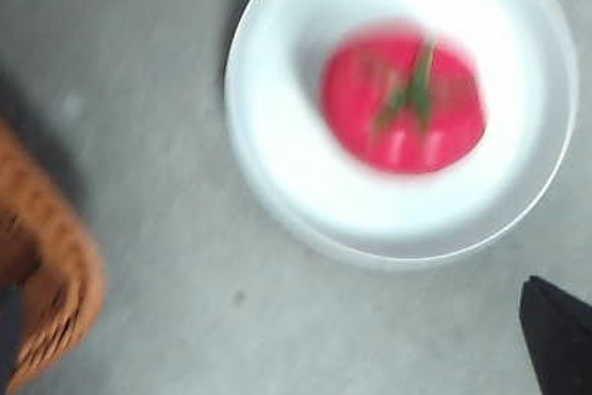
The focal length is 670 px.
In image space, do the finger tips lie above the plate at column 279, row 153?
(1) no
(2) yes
1
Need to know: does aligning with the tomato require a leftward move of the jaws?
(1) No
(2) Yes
1
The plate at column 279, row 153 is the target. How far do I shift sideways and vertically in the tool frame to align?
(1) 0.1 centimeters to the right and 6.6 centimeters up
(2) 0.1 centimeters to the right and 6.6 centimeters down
2
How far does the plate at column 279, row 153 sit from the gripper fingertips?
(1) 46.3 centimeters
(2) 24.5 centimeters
2
